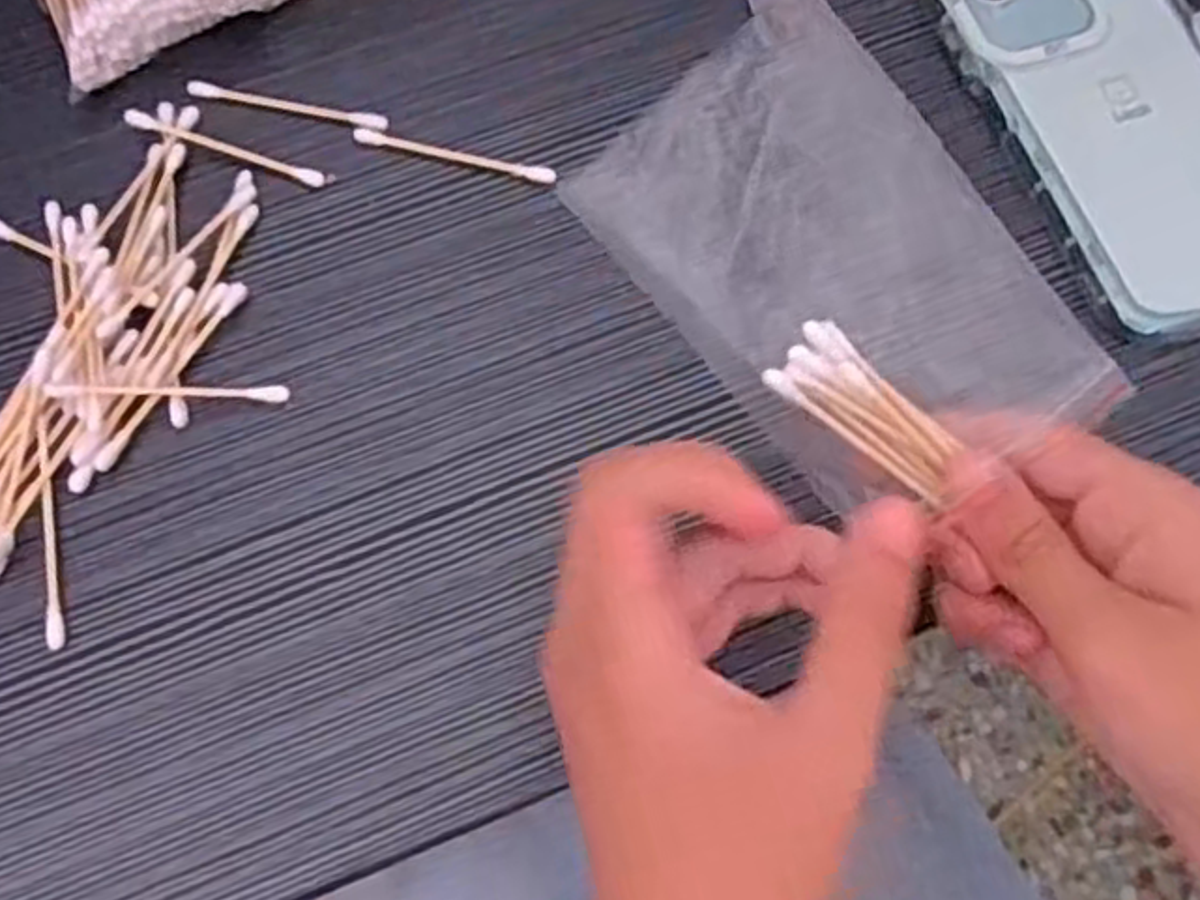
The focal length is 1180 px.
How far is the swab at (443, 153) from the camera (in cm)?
39.0
